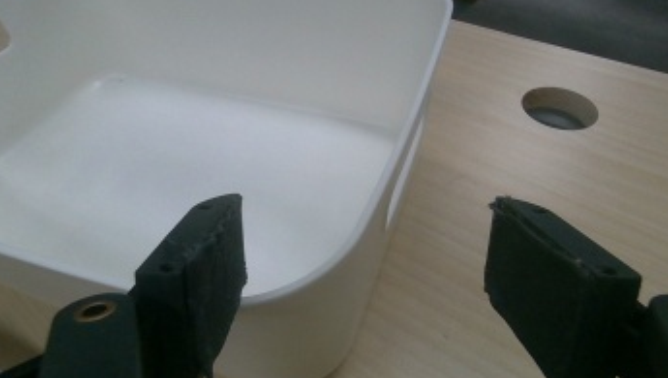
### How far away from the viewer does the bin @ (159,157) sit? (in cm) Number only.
26.5

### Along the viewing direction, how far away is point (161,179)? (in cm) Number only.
25.3

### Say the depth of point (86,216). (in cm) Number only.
23.5

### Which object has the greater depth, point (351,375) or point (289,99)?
point (289,99)

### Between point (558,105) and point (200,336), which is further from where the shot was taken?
point (558,105)

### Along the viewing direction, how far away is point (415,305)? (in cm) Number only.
19.8

